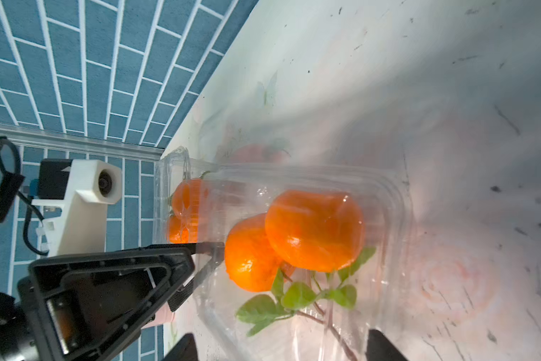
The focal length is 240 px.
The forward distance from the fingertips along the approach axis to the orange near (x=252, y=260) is 7.4 cm.
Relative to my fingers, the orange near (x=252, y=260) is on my left.
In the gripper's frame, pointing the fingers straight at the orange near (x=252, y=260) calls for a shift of 1.8 cm to the left and 2.1 cm down.
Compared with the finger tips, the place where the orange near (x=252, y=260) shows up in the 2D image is higher.
